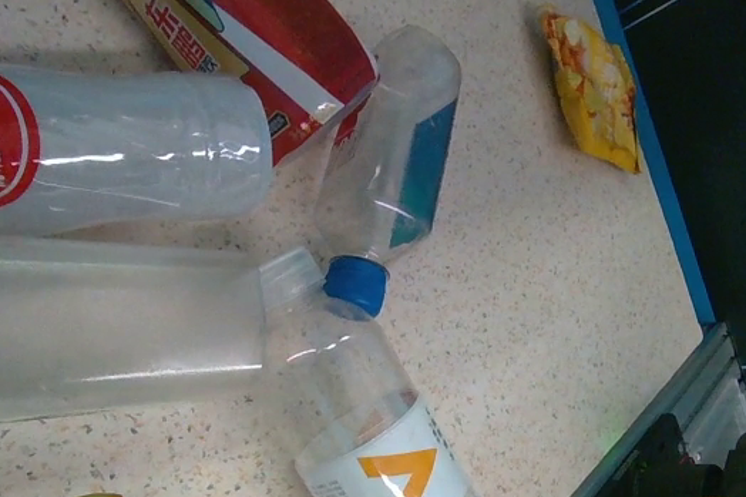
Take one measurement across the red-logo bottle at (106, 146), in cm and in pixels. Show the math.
Physical size ≈ 5.0 cm
Endpoints: (105, 222), (108, 77)
Size in the image = √((108 - 105)² + (222 - 77)²) = 145 px
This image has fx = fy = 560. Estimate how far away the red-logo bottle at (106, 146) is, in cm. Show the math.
Distance = focal length × physical size / size in the image = 560 × 5.0 / 145 = 19.3 cm
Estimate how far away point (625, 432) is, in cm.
47.5
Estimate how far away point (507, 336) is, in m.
0.393
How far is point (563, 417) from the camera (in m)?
0.420
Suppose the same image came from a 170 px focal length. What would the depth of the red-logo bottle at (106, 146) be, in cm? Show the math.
Distance = focal length × physical size / size in the image = 170 × 5.0 / 145 = 5.9 cm
